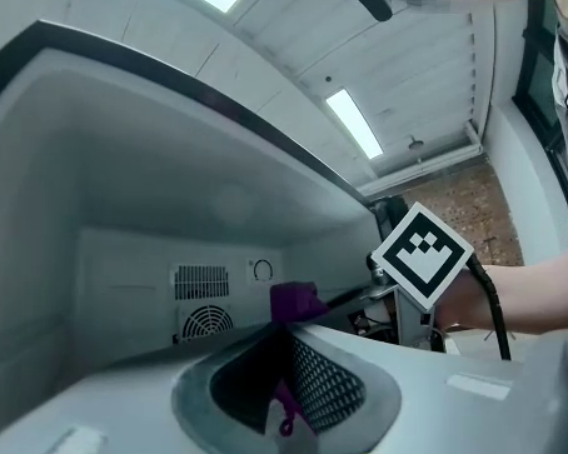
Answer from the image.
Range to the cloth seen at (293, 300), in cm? ~20.4 centimetres
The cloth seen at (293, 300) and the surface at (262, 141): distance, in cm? ~16.6 centimetres
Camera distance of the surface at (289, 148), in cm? ~13.7 centimetres
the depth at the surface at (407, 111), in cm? ~187.2 centimetres
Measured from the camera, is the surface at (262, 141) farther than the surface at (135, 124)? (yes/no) Yes
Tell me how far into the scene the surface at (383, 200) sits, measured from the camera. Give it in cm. ~29.2 centimetres
